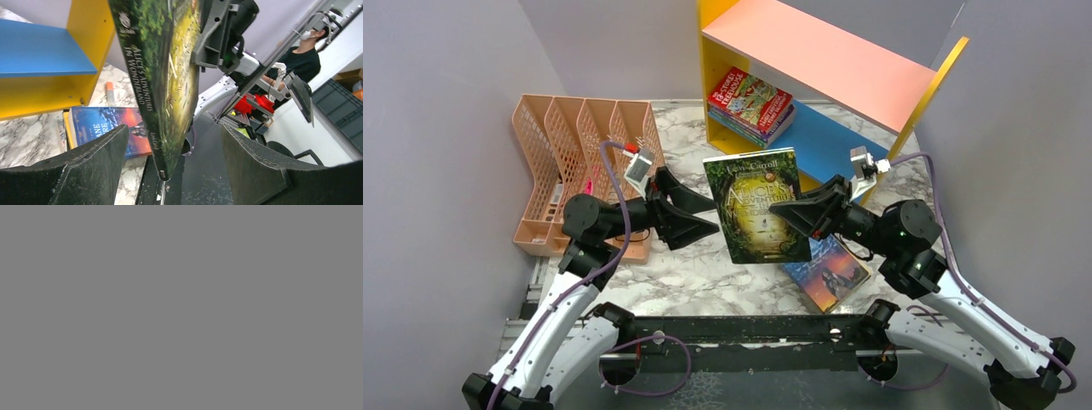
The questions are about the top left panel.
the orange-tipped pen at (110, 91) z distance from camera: 0.667 m.
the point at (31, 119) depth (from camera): 0.458 m.
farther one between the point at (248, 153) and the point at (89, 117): The point at (89, 117).
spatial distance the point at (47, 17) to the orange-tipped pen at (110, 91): 0.412 m.
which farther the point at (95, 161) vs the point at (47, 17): The point at (47, 17).
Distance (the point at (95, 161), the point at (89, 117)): 0.404 m.
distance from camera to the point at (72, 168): 0.072 m.
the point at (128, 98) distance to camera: 0.711 m.
